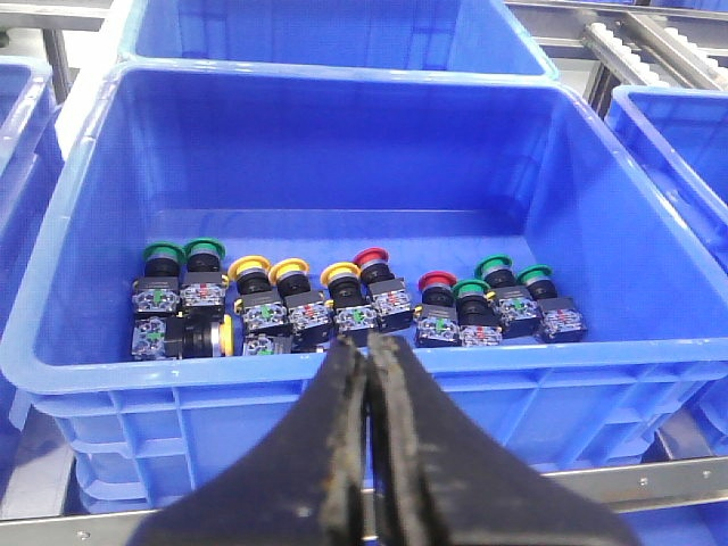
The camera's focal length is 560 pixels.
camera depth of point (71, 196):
34.8 centimeters
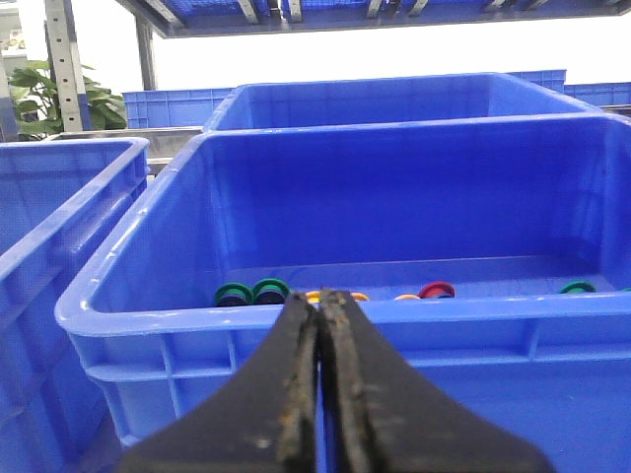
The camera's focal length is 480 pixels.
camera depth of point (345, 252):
53.9 centimeters
